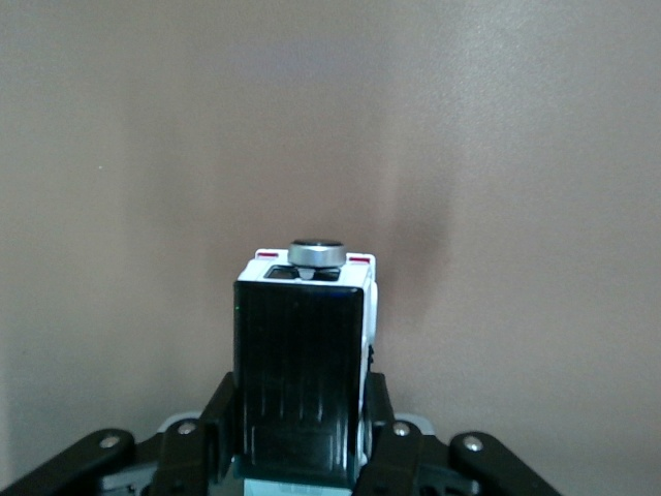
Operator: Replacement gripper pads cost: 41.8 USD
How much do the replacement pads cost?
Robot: The replacement gripper pads cost 41.8 USD.
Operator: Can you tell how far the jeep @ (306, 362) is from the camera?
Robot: 5.1 inches
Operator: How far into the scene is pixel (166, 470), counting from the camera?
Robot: 3.6 inches
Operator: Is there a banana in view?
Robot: No
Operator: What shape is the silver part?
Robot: Round, like a short disc
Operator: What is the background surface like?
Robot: Plain, smooth and beige-grey
